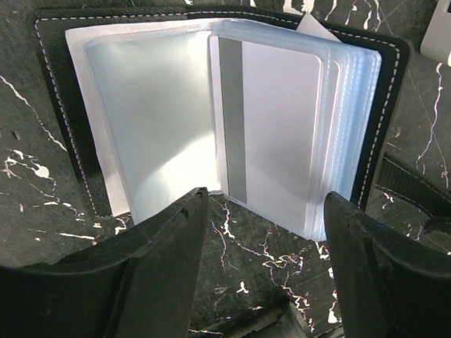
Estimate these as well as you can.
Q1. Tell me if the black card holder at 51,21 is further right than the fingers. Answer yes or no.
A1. no

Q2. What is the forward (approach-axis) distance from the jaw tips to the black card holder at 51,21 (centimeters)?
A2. 3.6 cm

